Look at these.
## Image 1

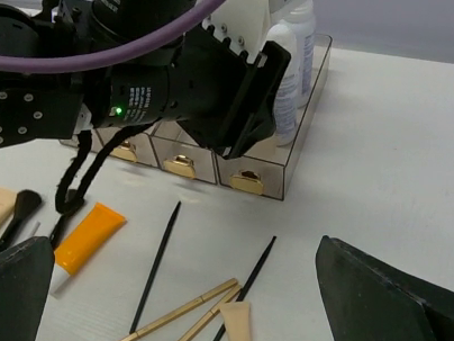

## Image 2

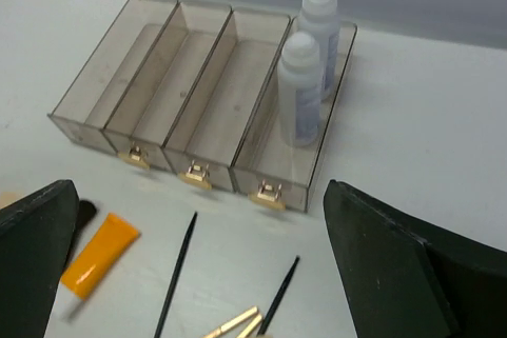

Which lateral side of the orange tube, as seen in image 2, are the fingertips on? right
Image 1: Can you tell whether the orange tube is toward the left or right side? left
